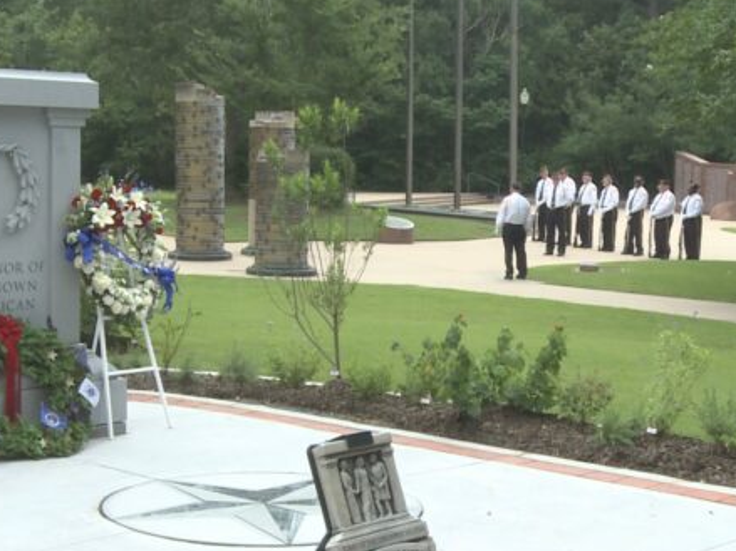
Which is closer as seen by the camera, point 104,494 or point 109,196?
point 104,494

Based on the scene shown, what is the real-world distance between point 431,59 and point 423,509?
61.0 m

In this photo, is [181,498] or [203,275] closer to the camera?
[181,498]

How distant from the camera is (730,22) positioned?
63.7 feet

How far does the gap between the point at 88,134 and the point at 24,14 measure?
845 centimetres

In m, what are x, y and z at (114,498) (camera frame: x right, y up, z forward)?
(-1.47, -1.30, 7.59)

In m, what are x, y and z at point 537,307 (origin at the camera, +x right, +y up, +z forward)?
(2.48, -0.47, 19.32)

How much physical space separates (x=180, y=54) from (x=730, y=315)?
32.2 meters

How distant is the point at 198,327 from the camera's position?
1614 centimetres

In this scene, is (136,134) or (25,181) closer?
(25,181)

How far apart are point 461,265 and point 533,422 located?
682 inches

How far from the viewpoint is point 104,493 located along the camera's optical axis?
772 cm

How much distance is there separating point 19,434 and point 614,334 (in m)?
9.49

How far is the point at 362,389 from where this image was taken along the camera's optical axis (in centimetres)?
1057

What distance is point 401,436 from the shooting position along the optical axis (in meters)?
9.47

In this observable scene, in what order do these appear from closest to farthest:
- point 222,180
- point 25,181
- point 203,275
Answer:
point 25,181 → point 203,275 → point 222,180

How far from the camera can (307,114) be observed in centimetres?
1055

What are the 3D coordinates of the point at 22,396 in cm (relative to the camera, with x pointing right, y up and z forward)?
(-236, -83, 888)

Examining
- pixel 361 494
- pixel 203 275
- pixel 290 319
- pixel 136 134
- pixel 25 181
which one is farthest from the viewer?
pixel 136 134

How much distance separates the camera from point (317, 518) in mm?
7197

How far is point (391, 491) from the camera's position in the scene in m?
4.08

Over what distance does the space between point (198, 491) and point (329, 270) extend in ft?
12.1

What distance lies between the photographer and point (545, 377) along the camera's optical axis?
9.60 metres
